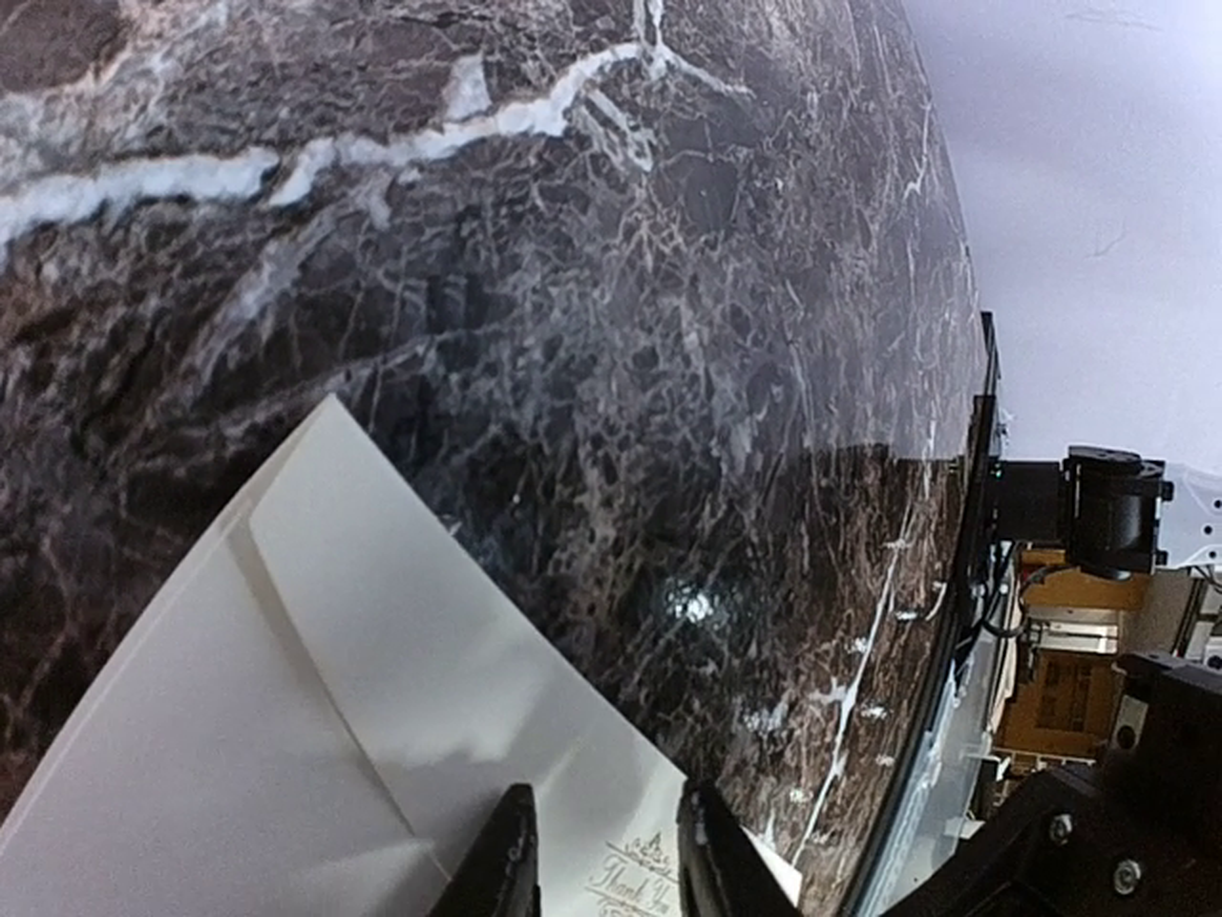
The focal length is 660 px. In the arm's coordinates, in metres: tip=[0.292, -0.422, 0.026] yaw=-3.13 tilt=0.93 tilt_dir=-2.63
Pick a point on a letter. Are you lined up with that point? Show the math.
Letter: pixel (640, 889)
Going straight down, the gripper lands at: (558, 786)
Offset right in the image: about 0.021 m
Offset up in the image: about -0.034 m
Image right, in the arm's axes = (cos(yaw), sin(yaw)) = (cos(-3.13), sin(-3.13)) = (-1.000, -0.012)
Image up, in the arm's axes = (-sin(yaw), cos(yaw)) = (0.012, -1.000)
Move = offset right * image right + offset up * image up = 0.021 * (-1.000, -0.012) + (-0.034) * (0.012, -1.000) = (-0.021, 0.034) m
Goal = tip + move = (0.292, -0.422) + (-0.021, 0.034) = (0.271, -0.388) m
Distance to move = sqrt((-0.021)^2 + 0.034^2) = 0.040 m
Lined up (within 0.02 m)? 0.040 >= 0.02, so no
